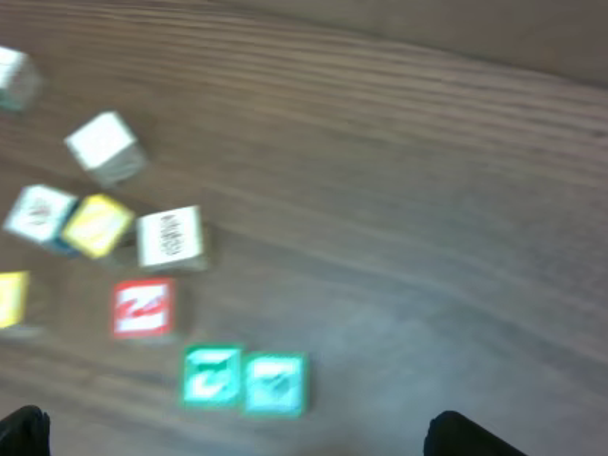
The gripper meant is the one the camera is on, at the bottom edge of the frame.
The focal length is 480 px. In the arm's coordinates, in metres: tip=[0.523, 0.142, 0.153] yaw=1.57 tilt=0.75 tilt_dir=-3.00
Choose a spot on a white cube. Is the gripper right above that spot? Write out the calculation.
White cube: pixel (171, 233)
Spot straight below the gripper: (290, 423)
Offset right in the image ~ -0.062 m
Offset up in the image ~ 0.098 m
Image right, in the arm's axes = (cos(yaw), sin(yaw)) = (cos(1.57), sin(1.57)) = (0.001, 1.000)
Image up, in the arm's axes = (-sin(yaw), cos(yaw)) = (-1.000, 0.001)
Move = offset right * image right + offset up * image up = -0.062 * (0.001, 1.000) + 0.098 * (-1.000, 0.001) = (-0.098, -0.062) m
Target = tip + move = (0.523, 0.142) + (-0.098, -0.062) = (0.425, 0.080) m
Distance to move = sqrt((-0.098)**2 + (-0.062)**2) = 0.116 m
Lined up (within 0.02 m)? 0.116 >= 0.02, so no
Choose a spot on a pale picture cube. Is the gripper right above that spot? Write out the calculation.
Pale picture cube: pixel (103, 145)
Spot straight below the gripper: (290, 423)
Offset right in the image ~ -0.109 m
Offset up in the image ~ 0.157 m
Image right, in the arm's axes = (cos(yaw), sin(yaw)) = (cos(1.57), sin(1.57)) = (0.001, 1.000)
Image up, in the arm's axes = (-sin(yaw), cos(yaw)) = (-1.000, 0.001)
Move = offset right * image right + offset up * image up = -0.109 * (0.001, 1.000) + 0.157 * (-1.000, 0.001) = (-0.157, -0.109) m
Target = tip + move = (0.523, 0.142) + (-0.157, -0.109) = (0.366, 0.033) m
Distance to move = sqrt((-0.157)**2 + (-0.109)**2) = 0.191 m
Lined up (within 0.02 m)? 0.191 >= 0.02, so no
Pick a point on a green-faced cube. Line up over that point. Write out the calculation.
Green-faced cube: pixel (275, 371)
Spot straight below the gripper: (290, 423)
Offset right in the image ~ -0.006 m
Offset up in the image ~ 0.023 m
Image right, in the arm's axes = (cos(yaw), sin(yaw)) = (cos(1.57), sin(1.57)) = (0.001, 1.000)
Image up, in the arm's axes = (-sin(yaw), cos(yaw)) = (-1.000, 0.001)
Move = offset right * image right + offset up * image up = -0.006 * (0.001, 1.000) + 0.023 * (-1.000, 0.001) = (-0.023, -0.006) m
Target = tip + move = (0.523, 0.142) + (-0.023, -0.006) = (0.500, 0.136) m
Distance to move = sqrt((-0.023)**2 + (-0.006)**2) = 0.024 m
Lined up to begin with (within 0.02 m)? 0.024 >= 0.02, so no
